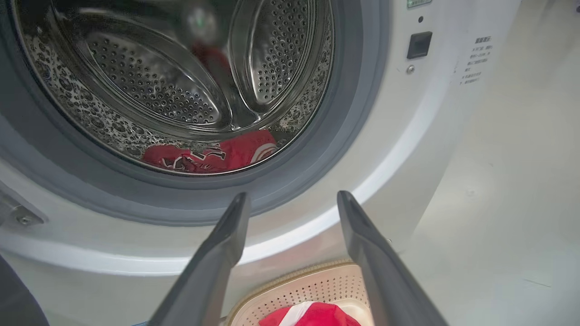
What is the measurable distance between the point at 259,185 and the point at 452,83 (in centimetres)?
22.8

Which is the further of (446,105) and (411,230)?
(411,230)

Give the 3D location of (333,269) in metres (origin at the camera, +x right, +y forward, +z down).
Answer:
(0.076, 0.367, 0.188)

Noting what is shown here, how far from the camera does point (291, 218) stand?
1.008ft

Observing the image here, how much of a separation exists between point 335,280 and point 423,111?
0.312 meters

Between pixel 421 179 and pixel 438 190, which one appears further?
pixel 438 190

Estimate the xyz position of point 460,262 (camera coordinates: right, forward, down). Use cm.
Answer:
(37.1, 46.3, 23.0)

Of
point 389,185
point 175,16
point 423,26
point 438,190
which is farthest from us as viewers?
point 438,190

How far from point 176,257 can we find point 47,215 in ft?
0.464

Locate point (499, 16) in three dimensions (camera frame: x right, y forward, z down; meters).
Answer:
(0.179, 0.177, -0.118)

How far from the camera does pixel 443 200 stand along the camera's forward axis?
58.7 centimetres

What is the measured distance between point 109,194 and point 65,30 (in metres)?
0.342

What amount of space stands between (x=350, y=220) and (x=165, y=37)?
0.480m

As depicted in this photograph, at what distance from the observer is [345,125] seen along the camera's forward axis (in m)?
0.225

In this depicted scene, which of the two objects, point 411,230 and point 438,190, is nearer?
point 411,230

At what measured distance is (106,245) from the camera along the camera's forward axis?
9.47 inches

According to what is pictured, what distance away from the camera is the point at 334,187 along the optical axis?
290mm

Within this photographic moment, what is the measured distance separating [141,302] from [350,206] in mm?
372

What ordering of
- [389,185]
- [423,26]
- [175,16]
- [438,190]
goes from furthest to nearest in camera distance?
[438,190] > [175,16] > [389,185] > [423,26]

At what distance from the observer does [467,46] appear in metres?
0.188

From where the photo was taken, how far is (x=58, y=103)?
0.201 metres

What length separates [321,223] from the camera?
0.313 meters

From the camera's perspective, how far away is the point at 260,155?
0.304 metres
